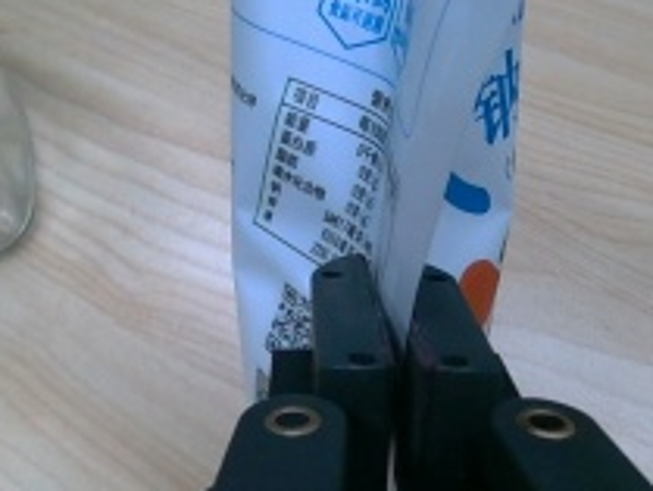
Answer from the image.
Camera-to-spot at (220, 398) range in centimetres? Somewhere near 20.3 cm.
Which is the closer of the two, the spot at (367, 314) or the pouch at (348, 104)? Looks like the spot at (367, 314).
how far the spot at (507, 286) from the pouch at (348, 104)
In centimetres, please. Best guess: 11.8 cm.
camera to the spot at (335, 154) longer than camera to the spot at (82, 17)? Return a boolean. false
